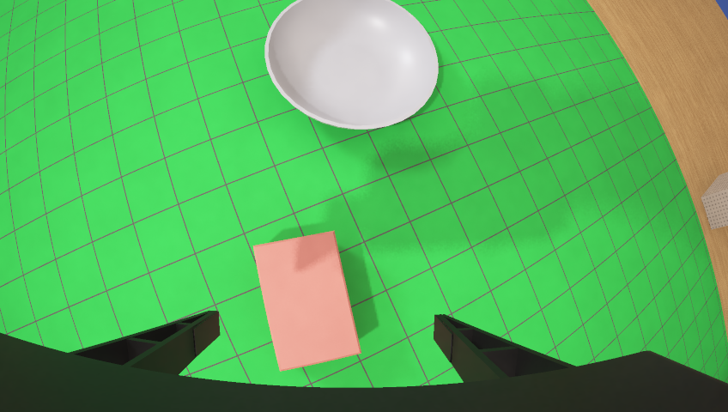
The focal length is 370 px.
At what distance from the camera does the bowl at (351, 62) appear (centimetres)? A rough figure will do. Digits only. 33
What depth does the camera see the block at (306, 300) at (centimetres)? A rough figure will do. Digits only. 24
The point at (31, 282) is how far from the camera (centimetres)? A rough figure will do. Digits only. 23
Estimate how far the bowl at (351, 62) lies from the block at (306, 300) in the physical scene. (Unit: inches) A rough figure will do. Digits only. 9
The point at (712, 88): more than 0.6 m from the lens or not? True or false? True
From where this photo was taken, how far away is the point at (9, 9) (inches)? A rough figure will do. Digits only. 11
